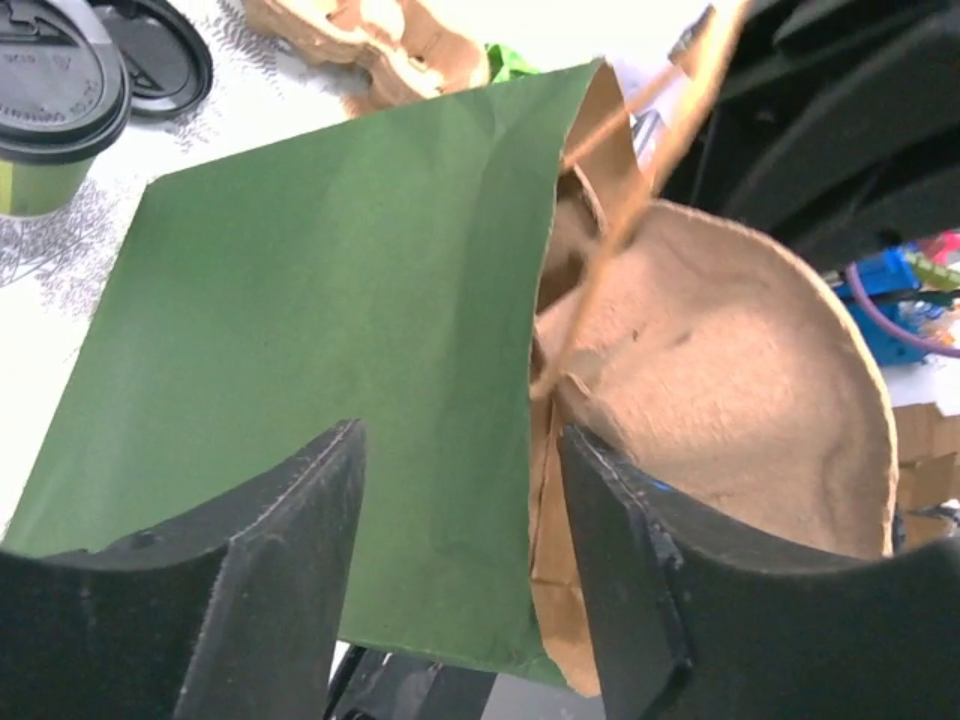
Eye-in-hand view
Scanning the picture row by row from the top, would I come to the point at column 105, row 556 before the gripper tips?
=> No.
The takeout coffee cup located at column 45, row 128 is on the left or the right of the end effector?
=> Left.
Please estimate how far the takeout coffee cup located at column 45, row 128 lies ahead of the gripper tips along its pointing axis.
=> 15.5 cm.
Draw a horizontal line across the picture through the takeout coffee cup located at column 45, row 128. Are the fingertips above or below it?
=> Below.
